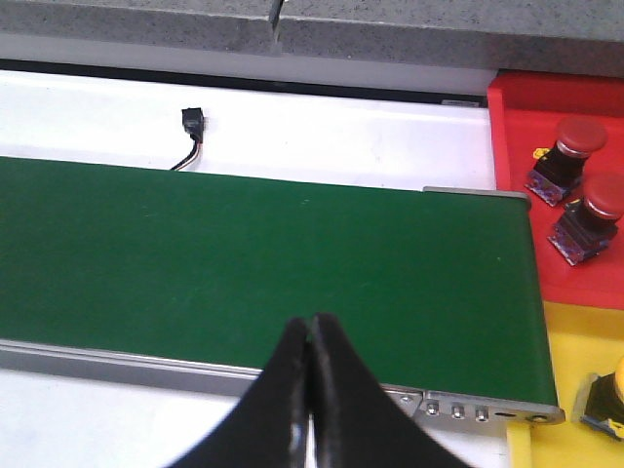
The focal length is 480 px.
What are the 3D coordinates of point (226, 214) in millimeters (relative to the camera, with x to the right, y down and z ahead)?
(-61, -7, 357)

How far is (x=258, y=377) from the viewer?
0.085 m

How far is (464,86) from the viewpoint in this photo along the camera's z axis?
504 mm

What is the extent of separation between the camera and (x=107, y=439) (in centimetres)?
33.7

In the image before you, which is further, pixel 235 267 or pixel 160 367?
pixel 235 267

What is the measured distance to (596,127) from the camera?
38.7cm

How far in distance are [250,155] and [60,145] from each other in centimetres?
19.6

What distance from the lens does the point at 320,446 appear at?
0.081 meters

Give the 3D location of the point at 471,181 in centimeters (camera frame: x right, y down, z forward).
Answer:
(15.4, -3.9, 45.6)

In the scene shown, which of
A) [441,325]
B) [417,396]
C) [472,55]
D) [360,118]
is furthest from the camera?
[360,118]

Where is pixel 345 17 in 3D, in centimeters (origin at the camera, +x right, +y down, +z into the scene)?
(3.5, -19.2, 45.0)

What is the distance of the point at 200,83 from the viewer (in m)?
0.555

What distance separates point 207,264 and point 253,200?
0.062m

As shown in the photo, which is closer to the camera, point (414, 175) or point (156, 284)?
point (156, 284)

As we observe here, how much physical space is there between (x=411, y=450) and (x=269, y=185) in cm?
31.6

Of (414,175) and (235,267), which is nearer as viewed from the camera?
(235,267)

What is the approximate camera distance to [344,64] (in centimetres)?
50.1

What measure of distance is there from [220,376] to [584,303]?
0.262 metres

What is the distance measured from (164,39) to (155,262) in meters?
0.264

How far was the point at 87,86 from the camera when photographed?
1.800 feet

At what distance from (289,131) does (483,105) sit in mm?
211

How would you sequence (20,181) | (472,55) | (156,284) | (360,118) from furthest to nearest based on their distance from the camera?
(360,118) → (472,55) → (20,181) → (156,284)

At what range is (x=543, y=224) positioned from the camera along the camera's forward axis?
42.7cm
